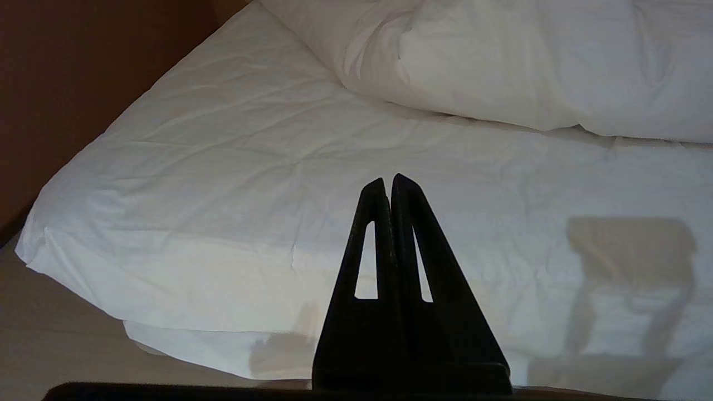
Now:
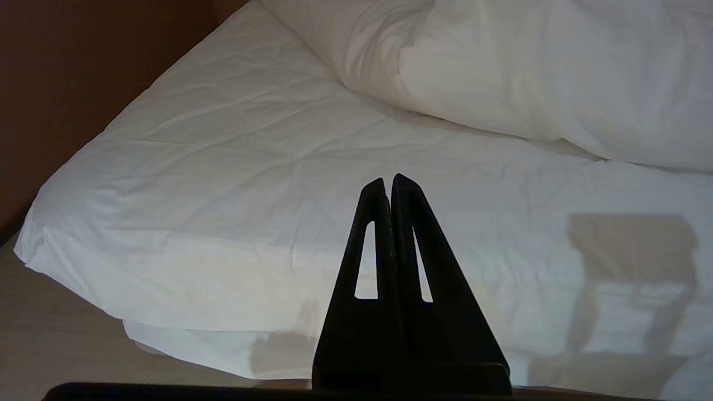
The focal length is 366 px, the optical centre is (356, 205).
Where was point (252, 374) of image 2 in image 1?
[251, 374]
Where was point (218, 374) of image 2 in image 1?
[218, 374]
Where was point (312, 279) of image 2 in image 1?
[312, 279]
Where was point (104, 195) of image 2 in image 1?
[105, 195]
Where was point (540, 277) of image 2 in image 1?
[539, 277]
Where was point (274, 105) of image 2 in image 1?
[274, 106]
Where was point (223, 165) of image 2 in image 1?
[223, 166]
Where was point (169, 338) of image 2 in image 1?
[170, 338]
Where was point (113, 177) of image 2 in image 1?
[115, 178]
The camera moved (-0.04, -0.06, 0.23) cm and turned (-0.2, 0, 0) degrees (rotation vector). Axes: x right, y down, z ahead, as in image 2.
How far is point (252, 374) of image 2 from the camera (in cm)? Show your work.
Same point in image 1: (251, 374)
Lens distortion: small
With the camera's turn undone = (251, 374) rotated by (0.2, 0, 0) degrees = (251, 372)
Disparity in y = 372 - 374 = -2 px, too small to triangulate
Depth ≈ 57.0 cm
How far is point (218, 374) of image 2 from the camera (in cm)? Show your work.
Same point in image 1: (218, 374)
Lens distortion: small
With the camera's turn undone = (218, 374) rotated by (0.2, 0, 0) degrees = (218, 372)
Disparity in y = 372 - 374 = -2 px, too small to triangulate
Depth ≈ 84.8 cm
